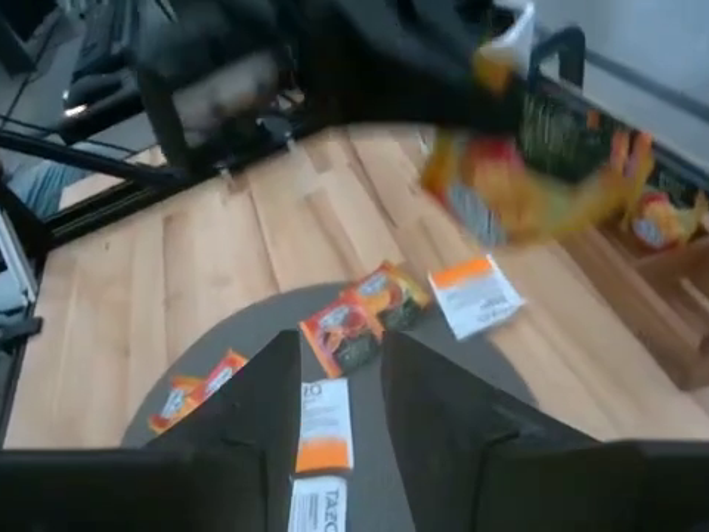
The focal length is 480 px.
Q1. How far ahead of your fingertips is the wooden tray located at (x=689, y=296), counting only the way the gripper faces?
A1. around 239 millimetres

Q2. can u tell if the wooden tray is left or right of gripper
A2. right

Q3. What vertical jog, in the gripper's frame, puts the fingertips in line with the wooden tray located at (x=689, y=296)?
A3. down by 92 millimetres

